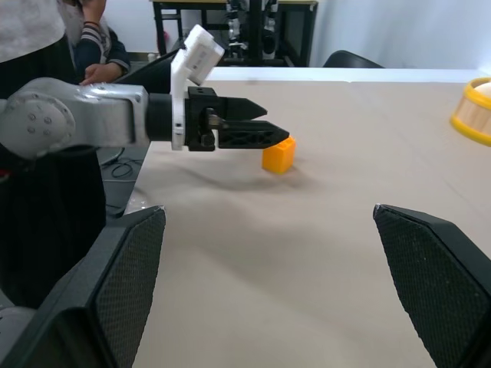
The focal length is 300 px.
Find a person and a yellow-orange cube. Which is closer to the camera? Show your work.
Person: at (45, 31), depth: about 49.9 cm
Yellow-orange cube: at (279, 155), depth: about 35.7 cm
Comparison: 35.7 < 49.9
Closer: yellow-orange cube
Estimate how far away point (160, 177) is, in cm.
36.3
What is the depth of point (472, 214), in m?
0.32
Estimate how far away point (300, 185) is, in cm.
35.7
